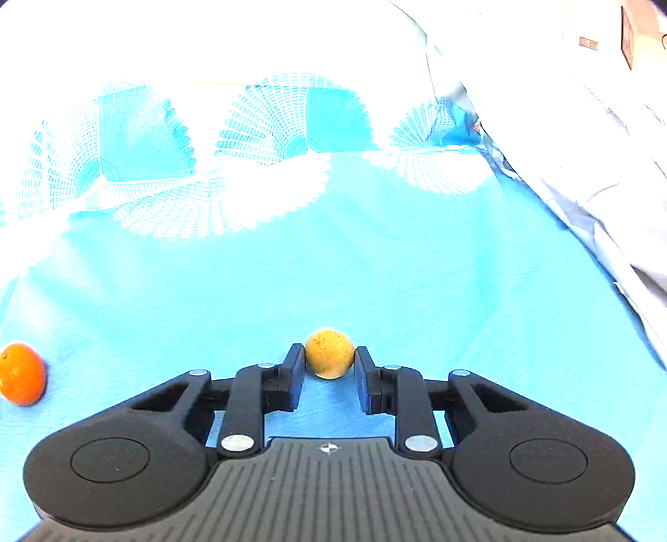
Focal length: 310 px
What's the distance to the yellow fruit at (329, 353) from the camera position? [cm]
about 13.3 cm
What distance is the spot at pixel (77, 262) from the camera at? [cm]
about 20.1 cm
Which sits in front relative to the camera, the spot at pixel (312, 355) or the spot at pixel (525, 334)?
the spot at pixel (312, 355)
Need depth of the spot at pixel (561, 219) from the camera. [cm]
about 33.4 cm
